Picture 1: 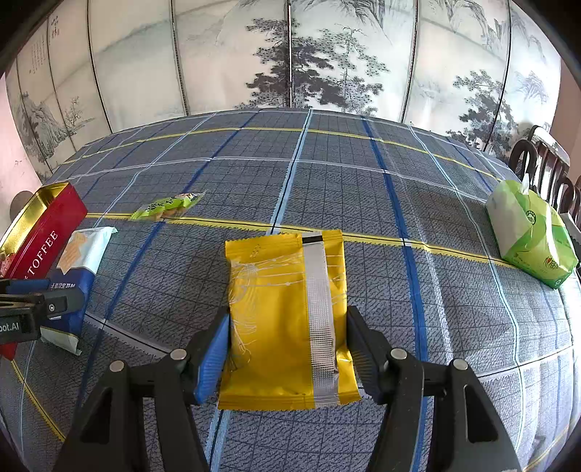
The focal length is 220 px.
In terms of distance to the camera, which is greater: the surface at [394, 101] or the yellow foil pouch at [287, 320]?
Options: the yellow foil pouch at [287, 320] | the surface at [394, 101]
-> the surface at [394, 101]
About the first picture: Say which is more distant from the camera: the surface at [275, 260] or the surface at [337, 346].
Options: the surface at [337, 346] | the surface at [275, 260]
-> the surface at [275, 260]
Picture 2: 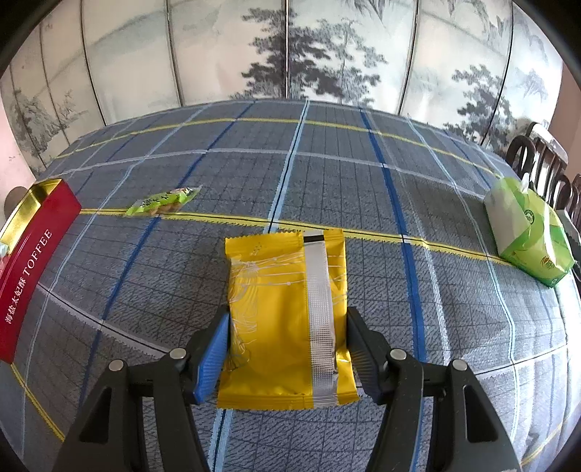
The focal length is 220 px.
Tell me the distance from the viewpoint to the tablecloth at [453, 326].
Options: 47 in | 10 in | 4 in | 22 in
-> 4 in
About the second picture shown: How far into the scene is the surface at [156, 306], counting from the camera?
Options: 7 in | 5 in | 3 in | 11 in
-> 5 in
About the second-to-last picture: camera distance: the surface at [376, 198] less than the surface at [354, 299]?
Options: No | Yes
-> No
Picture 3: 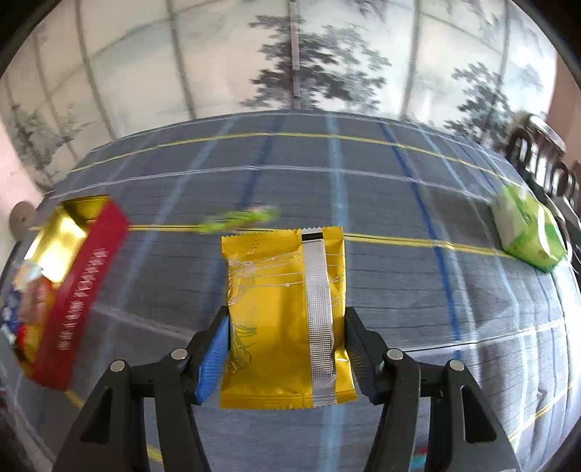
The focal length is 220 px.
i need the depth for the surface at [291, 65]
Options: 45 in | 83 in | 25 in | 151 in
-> 25 in
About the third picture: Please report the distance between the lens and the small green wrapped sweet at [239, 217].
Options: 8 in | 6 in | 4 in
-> 8 in
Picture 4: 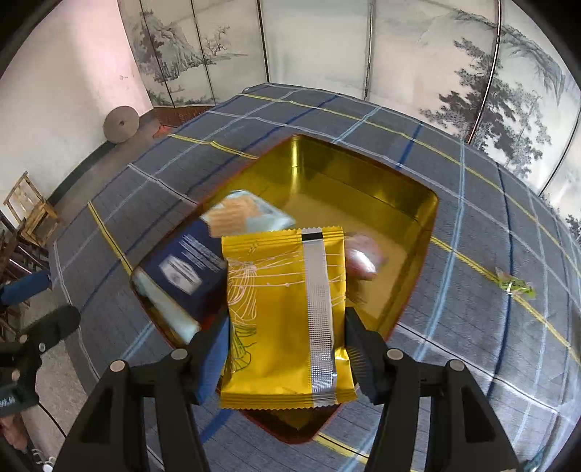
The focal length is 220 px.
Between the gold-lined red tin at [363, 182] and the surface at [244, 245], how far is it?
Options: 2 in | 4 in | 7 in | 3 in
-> 7 in
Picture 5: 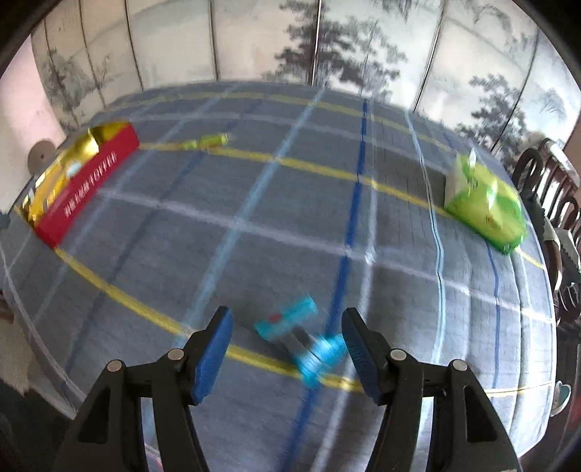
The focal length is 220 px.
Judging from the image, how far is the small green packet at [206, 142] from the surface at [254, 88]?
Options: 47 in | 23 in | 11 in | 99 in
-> 11 in
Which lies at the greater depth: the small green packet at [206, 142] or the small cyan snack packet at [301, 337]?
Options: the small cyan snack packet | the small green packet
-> the small green packet
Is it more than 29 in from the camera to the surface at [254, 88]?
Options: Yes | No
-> No
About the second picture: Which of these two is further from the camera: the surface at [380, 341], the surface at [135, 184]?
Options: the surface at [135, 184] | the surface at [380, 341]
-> the surface at [135, 184]
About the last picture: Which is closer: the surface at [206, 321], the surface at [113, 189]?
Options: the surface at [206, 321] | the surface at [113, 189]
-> the surface at [206, 321]
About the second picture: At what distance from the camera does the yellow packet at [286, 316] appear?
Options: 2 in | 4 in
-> 4 in
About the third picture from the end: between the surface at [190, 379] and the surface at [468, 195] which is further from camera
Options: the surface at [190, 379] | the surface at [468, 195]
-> the surface at [468, 195]
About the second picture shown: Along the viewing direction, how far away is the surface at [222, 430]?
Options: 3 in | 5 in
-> 3 in
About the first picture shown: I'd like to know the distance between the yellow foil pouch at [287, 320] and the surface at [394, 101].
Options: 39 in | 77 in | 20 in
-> 39 in
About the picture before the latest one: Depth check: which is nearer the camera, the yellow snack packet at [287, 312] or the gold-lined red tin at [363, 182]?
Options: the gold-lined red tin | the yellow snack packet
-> the yellow snack packet
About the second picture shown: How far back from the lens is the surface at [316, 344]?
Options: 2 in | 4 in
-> 4 in
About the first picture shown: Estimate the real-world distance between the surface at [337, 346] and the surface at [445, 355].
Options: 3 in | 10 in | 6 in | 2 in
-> 3 in
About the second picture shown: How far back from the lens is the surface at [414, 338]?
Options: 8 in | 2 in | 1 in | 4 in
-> 4 in
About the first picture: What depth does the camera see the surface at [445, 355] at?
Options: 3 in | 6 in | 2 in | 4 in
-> 4 in
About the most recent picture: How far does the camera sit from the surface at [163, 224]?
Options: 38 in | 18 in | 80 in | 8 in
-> 8 in
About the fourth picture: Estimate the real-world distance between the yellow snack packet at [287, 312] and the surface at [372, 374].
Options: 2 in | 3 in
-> 2 in
